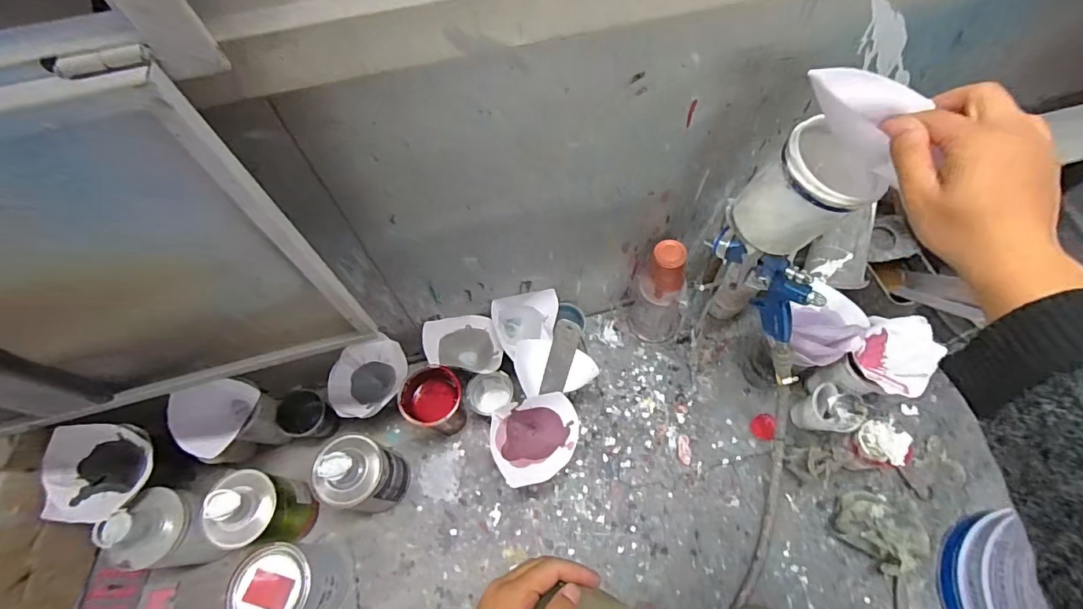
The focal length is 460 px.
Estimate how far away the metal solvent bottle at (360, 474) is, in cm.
69.1
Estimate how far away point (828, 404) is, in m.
0.706
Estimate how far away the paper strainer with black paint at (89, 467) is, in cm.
61.0
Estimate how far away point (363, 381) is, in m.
0.695
